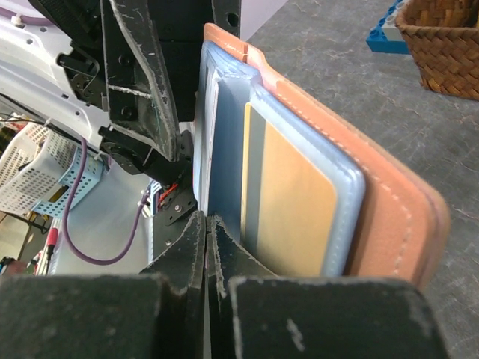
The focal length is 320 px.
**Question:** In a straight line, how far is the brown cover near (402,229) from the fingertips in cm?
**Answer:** Looks like 9.6cm.

